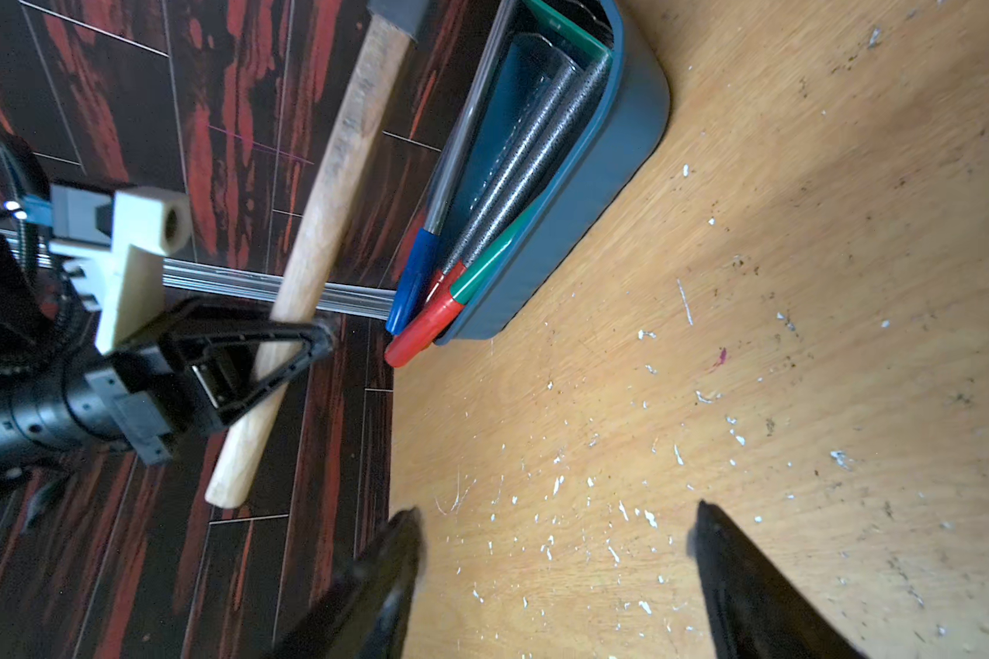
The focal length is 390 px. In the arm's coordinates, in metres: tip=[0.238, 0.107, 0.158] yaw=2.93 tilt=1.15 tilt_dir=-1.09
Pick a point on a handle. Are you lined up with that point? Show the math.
Handle: pixel (420, 260)
Going straight down, the gripper lands at: (827, 491)
Offset right in the image ≈ -0.300 m
Offset up in the image ≈ 0.187 m
Image right, in the arm's axes = (cos(yaw), sin(yaw)) = (cos(2.93), sin(2.93)) = (-0.978, 0.210)
Image up, in the arm's axes = (-sin(yaw), cos(yaw)) = (-0.210, -0.978)
Move = offset right × image right + offset up × image up = -0.300 × (-0.978, 0.210) + 0.187 × (-0.210, -0.978) = (0.254, -0.246) m
Target = tip + move = (0.238, 0.107) + (0.254, -0.246) = (0.492, -0.139) m
Length of the move = √(0.254² + (-0.246)²) = 0.354 m
Lined up (within 0.02 m)? 0.354 ≥ 0.02, so no
